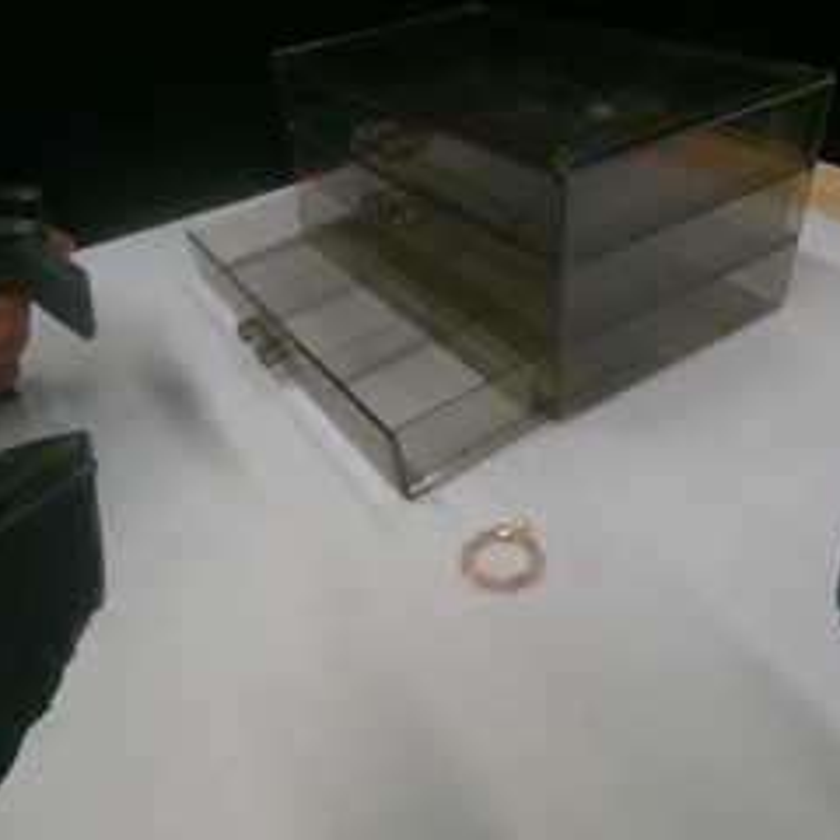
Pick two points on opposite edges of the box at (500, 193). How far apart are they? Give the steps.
Real size ~ 24.6 cm
Endpoints: (243, 326), (763, 59)
Size in pixels = sqrt((763 - 243)**2 + (326 - 59)**2) = 585 px
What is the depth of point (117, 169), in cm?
52.6
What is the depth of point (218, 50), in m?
0.523
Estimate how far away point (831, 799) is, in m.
0.185
